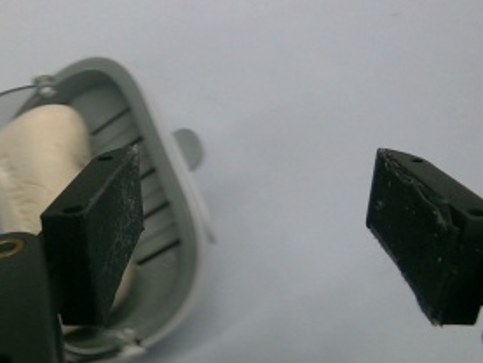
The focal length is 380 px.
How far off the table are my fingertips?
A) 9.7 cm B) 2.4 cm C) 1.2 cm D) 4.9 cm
A
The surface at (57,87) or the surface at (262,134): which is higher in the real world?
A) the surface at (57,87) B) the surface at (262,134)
A
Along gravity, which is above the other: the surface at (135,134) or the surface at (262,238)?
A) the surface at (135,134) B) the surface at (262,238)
A
